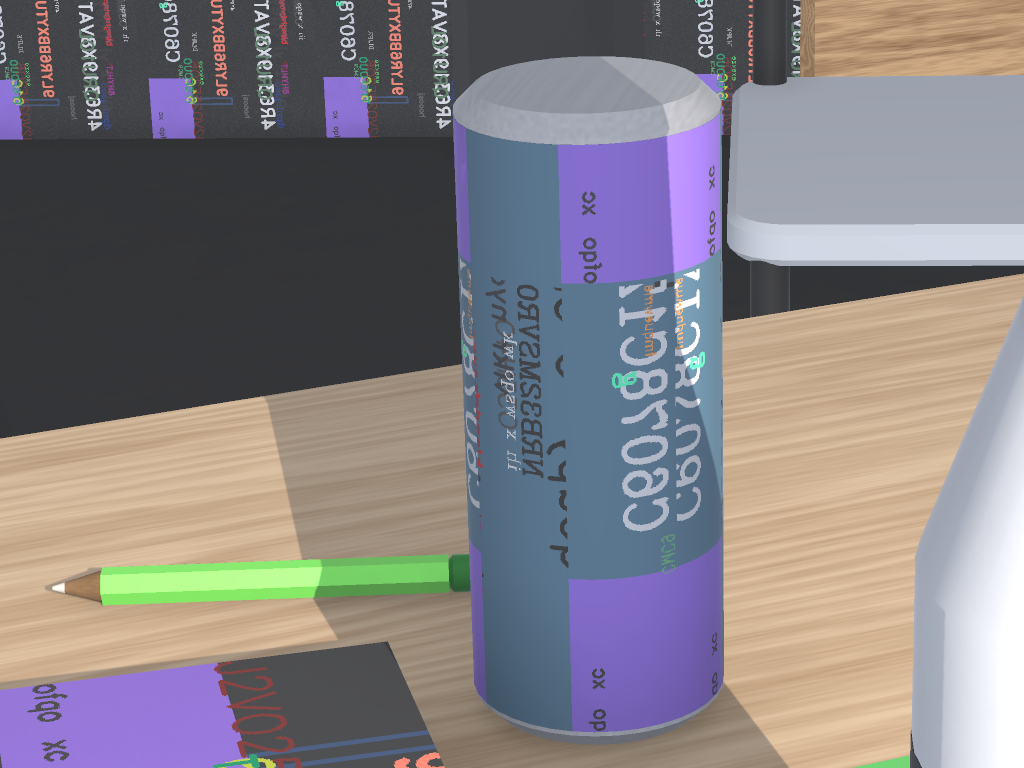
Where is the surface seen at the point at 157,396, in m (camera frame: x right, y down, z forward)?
(-0.372, 0.013, 3.027)

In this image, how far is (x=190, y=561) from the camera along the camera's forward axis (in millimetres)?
688

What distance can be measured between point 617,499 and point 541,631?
0.034 m

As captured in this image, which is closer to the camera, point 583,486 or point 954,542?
point 954,542

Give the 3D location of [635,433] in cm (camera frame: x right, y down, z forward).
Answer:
(2.4, 1.0, 56.7)

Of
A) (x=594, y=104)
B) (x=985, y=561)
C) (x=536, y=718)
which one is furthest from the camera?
(x=536, y=718)

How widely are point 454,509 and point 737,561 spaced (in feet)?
0.251

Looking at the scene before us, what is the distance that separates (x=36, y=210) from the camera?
3.680m

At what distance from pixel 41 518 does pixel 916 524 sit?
21.5cm

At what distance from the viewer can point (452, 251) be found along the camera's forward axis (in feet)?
11.374

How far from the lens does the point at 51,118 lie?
3.990m

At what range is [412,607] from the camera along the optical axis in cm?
66.0

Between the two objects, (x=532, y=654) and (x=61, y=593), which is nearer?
(x=532, y=654)

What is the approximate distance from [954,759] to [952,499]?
0.097 feet

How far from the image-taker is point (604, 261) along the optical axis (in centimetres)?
55.4

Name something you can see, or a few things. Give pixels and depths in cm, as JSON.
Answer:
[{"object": "can", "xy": [593, 393], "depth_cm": 56.3}]

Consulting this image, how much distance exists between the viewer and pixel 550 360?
562mm

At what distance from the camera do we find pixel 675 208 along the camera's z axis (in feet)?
1.823
